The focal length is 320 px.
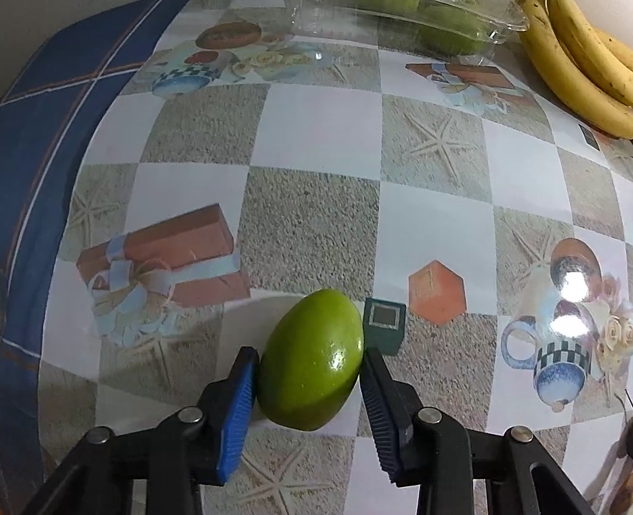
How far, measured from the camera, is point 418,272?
0.15 metres

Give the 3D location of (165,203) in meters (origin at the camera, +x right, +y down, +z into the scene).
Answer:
(-0.080, -0.030, 0.153)

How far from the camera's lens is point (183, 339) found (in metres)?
0.14

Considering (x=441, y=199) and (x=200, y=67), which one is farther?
(x=200, y=67)

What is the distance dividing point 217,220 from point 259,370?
0.266 feet

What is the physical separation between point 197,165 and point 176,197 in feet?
0.07

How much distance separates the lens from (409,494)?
0.379 feet

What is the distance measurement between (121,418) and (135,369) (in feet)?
0.10

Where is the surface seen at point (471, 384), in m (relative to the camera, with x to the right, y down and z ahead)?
(0.076, 0.061, 0.131)

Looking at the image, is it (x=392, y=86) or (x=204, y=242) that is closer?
(x=204, y=242)

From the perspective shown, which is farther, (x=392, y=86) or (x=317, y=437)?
(x=392, y=86)

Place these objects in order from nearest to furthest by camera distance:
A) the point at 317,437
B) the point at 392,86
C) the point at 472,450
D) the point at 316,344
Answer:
1. the point at 472,450
2. the point at 316,344
3. the point at 317,437
4. the point at 392,86

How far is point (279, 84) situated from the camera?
0.18 meters

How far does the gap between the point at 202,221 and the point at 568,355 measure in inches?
8.54

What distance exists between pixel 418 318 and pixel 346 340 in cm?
5.1

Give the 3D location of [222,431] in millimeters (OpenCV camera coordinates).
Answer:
(-22, 42, 65)

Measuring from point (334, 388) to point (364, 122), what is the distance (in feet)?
0.46

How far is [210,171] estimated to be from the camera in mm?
158

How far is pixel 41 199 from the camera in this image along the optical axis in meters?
0.16

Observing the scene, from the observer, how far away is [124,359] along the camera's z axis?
132 mm

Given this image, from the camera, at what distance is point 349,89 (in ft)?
0.57

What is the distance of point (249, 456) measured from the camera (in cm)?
12.1

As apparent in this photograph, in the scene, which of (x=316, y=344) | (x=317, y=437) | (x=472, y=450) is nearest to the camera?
(x=472, y=450)
